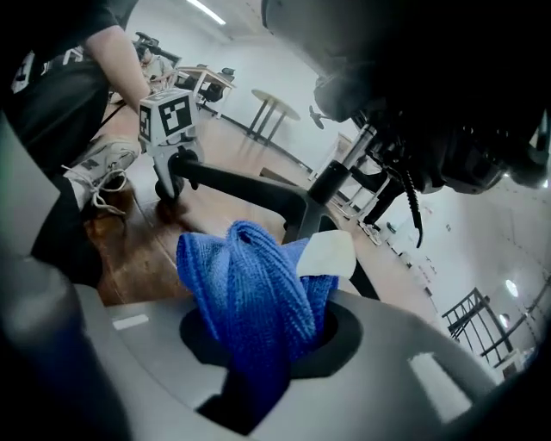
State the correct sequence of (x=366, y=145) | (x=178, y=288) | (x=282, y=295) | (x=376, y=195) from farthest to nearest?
(x=376, y=195) > (x=366, y=145) > (x=178, y=288) > (x=282, y=295)

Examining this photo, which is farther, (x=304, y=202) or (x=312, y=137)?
(x=312, y=137)

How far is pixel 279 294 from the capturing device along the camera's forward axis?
0.07 meters

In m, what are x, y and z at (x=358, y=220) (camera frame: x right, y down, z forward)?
(1.010, 0.027, 1.405)

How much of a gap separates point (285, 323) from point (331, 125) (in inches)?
114.69

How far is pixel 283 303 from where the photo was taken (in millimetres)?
65

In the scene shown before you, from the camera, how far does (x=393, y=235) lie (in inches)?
73.41

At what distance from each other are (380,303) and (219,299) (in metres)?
0.09

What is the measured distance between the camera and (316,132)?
2.18 metres

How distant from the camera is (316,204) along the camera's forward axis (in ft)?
0.79

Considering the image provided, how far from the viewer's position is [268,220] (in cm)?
42.7

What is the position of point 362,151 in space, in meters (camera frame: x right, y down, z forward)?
(0.165, -0.125, 0.200)

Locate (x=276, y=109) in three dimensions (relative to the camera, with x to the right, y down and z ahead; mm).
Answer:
(43, -2037, 2037)

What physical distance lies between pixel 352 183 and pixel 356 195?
98.6 cm

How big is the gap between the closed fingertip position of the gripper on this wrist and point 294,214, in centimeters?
15.3

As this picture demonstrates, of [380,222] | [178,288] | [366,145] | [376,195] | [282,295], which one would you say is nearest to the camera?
[282,295]

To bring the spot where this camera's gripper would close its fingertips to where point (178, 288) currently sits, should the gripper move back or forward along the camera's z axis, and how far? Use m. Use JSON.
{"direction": "forward", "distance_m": 0.048}

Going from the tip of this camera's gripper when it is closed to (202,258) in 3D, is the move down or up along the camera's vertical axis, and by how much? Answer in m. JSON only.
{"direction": "up", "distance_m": 0.029}

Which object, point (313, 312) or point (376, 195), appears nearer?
point (313, 312)

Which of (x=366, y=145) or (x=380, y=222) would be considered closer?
(x=366, y=145)

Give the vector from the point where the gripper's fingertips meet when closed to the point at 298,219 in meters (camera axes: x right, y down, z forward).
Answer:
(0.046, -0.051, 0.102)

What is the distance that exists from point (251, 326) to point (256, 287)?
2.4 centimetres

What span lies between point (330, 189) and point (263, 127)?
2351 mm

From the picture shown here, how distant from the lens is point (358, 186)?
2.24 m

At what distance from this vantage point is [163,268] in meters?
0.16

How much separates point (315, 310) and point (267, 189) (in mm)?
207

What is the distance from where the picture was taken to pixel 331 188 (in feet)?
0.77
